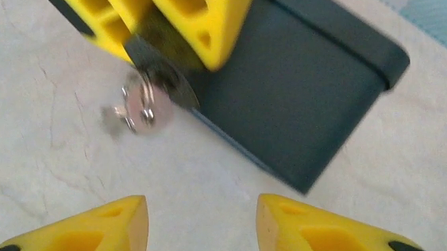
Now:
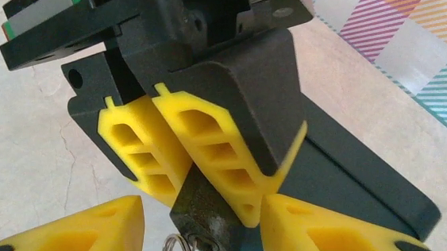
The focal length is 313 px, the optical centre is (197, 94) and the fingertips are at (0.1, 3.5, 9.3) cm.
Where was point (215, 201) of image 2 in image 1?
[173, 38]
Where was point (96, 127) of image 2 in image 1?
out of view
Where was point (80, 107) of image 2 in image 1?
out of view
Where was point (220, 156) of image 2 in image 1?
out of view
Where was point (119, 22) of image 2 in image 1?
out of view
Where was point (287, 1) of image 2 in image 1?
out of view
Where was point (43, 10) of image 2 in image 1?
out of view
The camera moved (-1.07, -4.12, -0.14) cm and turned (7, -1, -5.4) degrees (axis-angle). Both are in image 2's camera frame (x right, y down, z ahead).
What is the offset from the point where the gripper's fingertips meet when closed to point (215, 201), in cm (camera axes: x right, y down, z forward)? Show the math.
Match in image 1: (173, 38)
Lens distortion: small
With the camera's turn undone = (173, 38) rotated by (-7, 1, 5.4) degrees = (182, 75)
Parallax in y = 75 − 201 = -126 px
Pixels from centre = 75 − 94 = -19 px
Depth = (focal length × move down − pixels from centre × move ahead) / parallax = (313 × (-4.12) − (-19) × (-0.14)) / (-126) = (-1289.56 − 2.66) / (-126) = -1292.22 / (-126) = 10.3 cm
Right of the camera = (x − centre x) × depth / focal length = (215 − 197) × 10.3 / 313 = 0.6 cm
Down from the camera = (y − centre y) × depth / focal length = (201 − 94) × 10.3 / 313 = 3.5 cm
From the fingertips = (right, down, depth) − fingertips = (0.6, 3.5, 10.3) − (0.1, 3.5, 9.3) = (0.5, 0.0, 1.0) cm
If I closed now, would that point be between the fingertips? maybe
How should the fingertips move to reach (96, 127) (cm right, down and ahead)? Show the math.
Match in image 1: out of view, so can't triangulate
Estimated depth ≈ 10.1 cm
Right of the camera = (x − centre x) × depth / focal length = (96 − 197) × 10.1 / 313 = -3.3 cm
Down from the camera = (y − centre y) × depth / focal length = (127 − 94) × 10.1 / 313 = 1.1 cm
From the fingertips = (right, down, depth) − fingertips = (-3.3, 1.1, 10.1) − (0.1, 3.5, 9.3) = (-3.4, -2.4, 0.8) cm
If I closed now, would that point be between the fingertips? no
